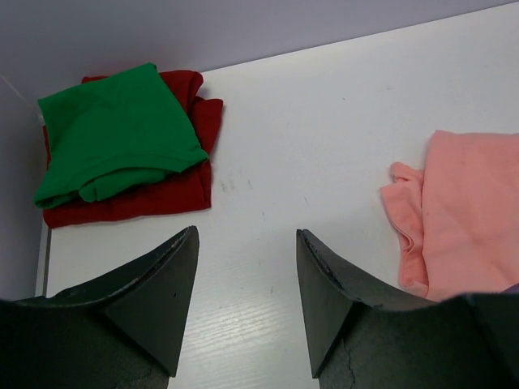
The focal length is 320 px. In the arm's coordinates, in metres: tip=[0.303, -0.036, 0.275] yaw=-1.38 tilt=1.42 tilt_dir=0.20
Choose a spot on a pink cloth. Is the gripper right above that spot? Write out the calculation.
Pink cloth: at (452, 211)
Going straight down, the gripper lands at: (272, 325)
Offset right in the image ≈ 0.239 m
Offset up in the image ≈ 0.137 m
Image right, in the arm's axes = (cos(yaw), sin(yaw)) = (cos(-1.38), sin(-1.38)) = (0.190, -0.982)
Image up, in the arm's axes = (-sin(yaw), cos(yaw)) = (0.982, 0.190)
Move = offset right * image right + offset up * image up = 0.239 * (0.190, -0.982) + 0.137 * (0.982, 0.190) = (0.180, -0.209) m
Target = tip + move = (0.303, -0.036) + (0.180, -0.209) = (0.483, -0.245) m
Distance to move = sqrt(0.180^2 + (-0.209)^2) = 0.276 m
Lined up (within 0.02 m)? 0.276 >= 0.02, so no
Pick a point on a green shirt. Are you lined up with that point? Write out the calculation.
Green shirt: at (122, 133)
Going straight down, the gripper lands at: (272, 325)
Offset right in the image ≈ -0.210 m
Offset up in the image ≈ 0.247 m
Image right, in the arm's axes = (cos(yaw), sin(yaw)) = (cos(-1.38), sin(-1.38)) = (0.190, -0.982)
Image up, in the arm's axes = (-sin(yaw), cos(yaw)) = (0.982, 0.190)
Move = offset right * image right + offset up * image up = -0.210 * (0.190, -0.982) + 0.247 * (0.982, 0.190) = (0.203, 0.253) m
Target = tip + move = (0.303, -0.036) + (0.203, 0.253) = (0.506, 0.217) m
Distance to move = sqrt(0.203^2 + 0.253^2) = 0.324 m
Lined up (within 0.02 m)? 0.324 >= 0.02, so no
